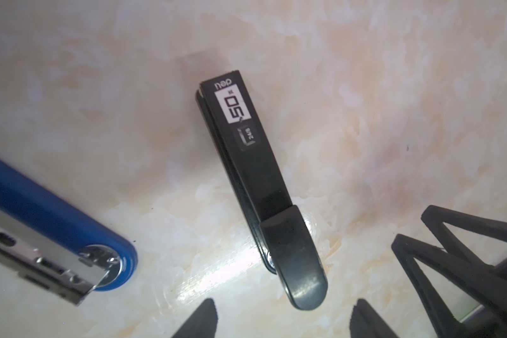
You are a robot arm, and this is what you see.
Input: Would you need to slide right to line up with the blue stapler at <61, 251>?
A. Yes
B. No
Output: B
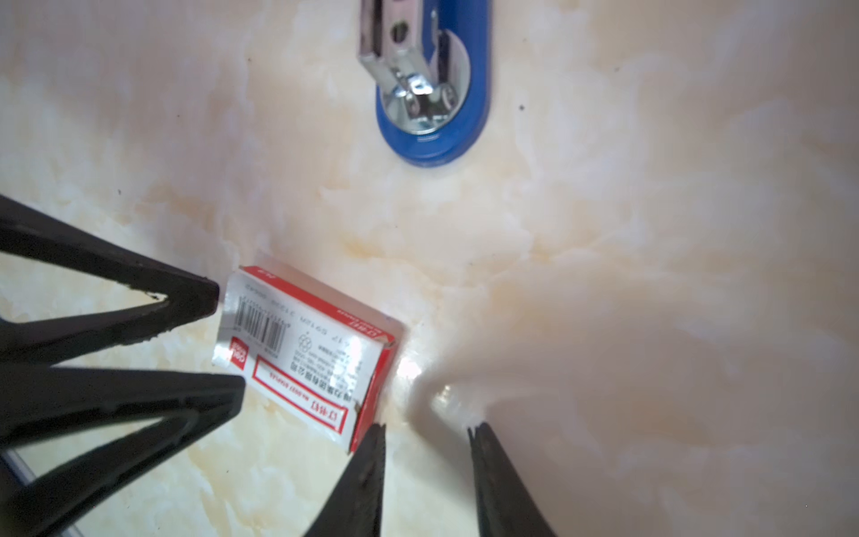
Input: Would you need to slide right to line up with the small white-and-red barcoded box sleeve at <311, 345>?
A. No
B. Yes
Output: A
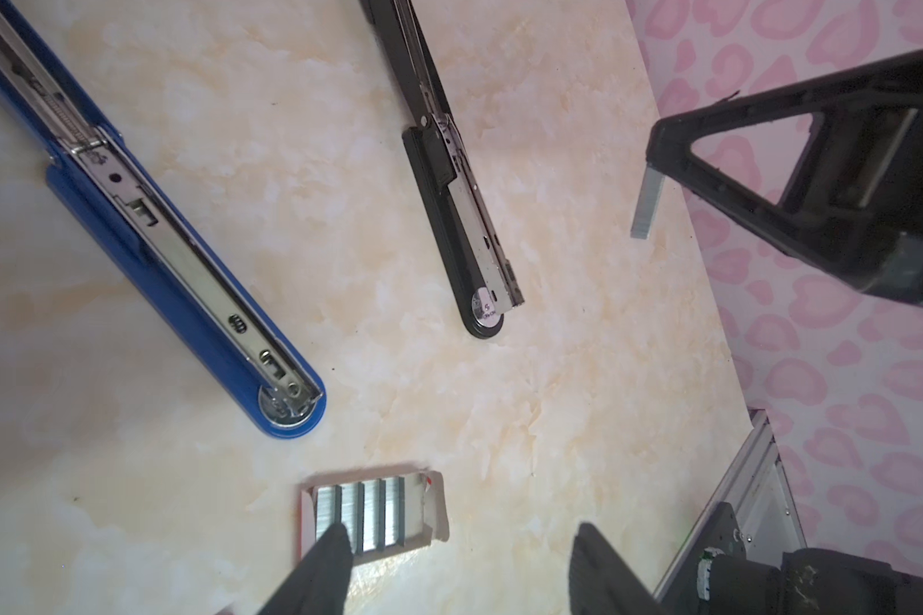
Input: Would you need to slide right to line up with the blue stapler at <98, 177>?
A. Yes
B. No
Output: B
